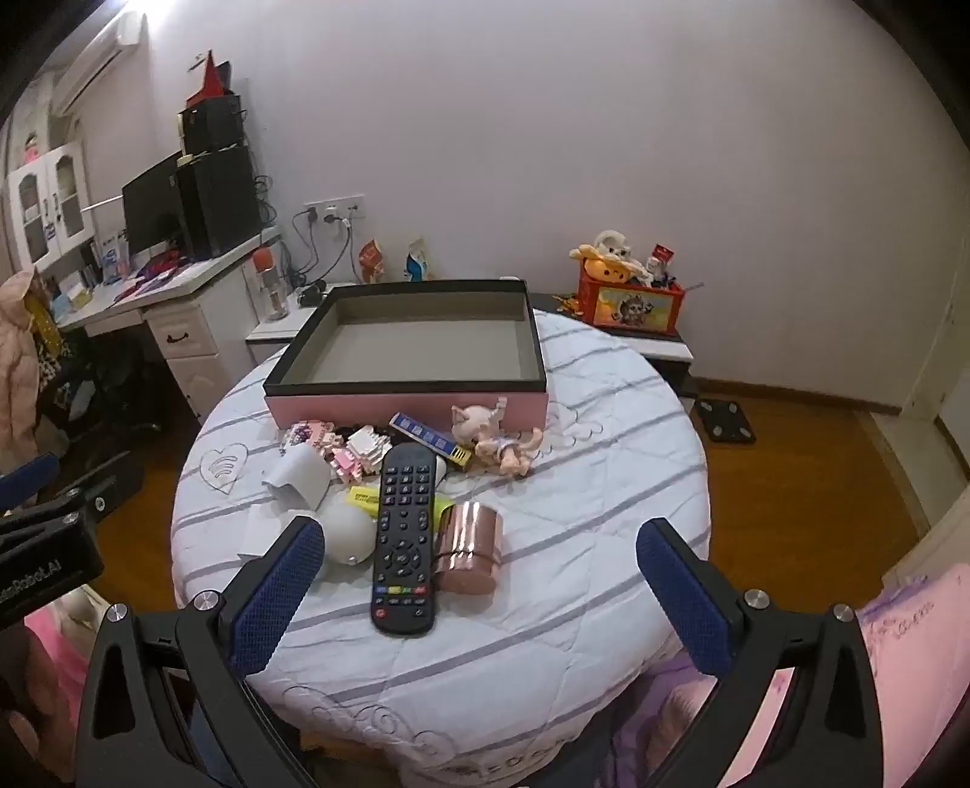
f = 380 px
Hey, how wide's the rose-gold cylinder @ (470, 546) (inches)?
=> Close to 1.6 in.
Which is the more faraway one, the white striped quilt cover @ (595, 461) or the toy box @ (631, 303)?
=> I think the toy box.
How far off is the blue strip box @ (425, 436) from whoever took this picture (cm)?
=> About 32.2 cm.
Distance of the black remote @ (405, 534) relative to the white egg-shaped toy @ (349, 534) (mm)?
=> Straight line: 40 mm.
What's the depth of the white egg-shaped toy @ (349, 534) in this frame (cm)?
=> I'd estimate 24.1 cm.
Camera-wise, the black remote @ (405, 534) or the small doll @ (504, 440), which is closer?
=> That would be the black remote.
